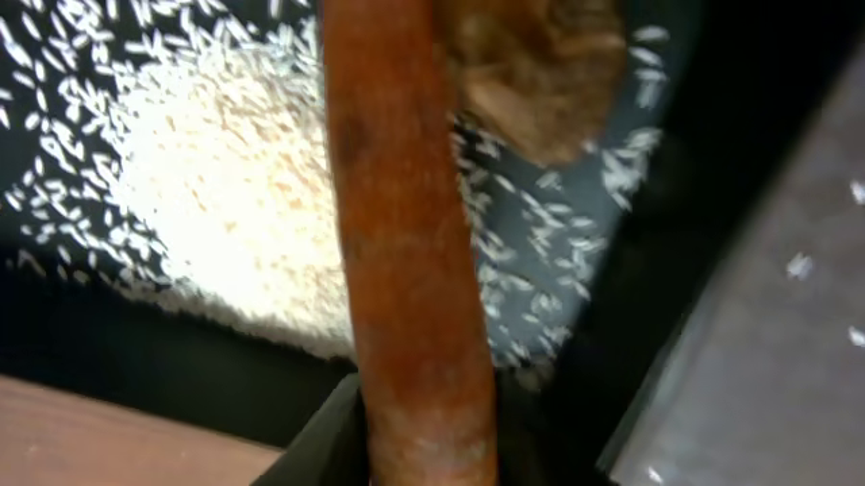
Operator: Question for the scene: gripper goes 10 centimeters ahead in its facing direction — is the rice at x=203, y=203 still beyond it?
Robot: no
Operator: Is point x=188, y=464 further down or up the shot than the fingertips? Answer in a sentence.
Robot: In the shot, point x=188, y=464 appears further down.
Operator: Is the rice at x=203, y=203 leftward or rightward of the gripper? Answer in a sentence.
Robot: Relative to the gripper, the rice at x=203, y=203 is on the left.
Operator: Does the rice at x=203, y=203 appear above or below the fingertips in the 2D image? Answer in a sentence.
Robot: The rice at x=203, y=203 appears above the fingertips in the 2D image.
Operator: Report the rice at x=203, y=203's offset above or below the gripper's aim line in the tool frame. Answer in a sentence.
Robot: In the wrist view, the vertical jog that puts the tool tip in line with the rice at x=203, y=203 is 1.8 centimeters up.
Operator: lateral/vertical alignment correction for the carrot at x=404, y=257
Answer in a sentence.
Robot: Pointing the fingers straight at the carrot at x=404, y=257 calls for a shift of 0.4 centimeters to the left and 3.8 centimeters up.
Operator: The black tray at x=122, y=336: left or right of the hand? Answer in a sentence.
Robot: The lateral correction needed for the black tray at x=122, y=336 is to the left.
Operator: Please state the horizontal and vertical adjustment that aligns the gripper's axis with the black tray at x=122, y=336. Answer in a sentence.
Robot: In the end effector's frame, pointing the fingers straight at the black tray at x=122, y=336 calls for a shift of 12.5 centimeters to the left and 3.8 centimeters down.
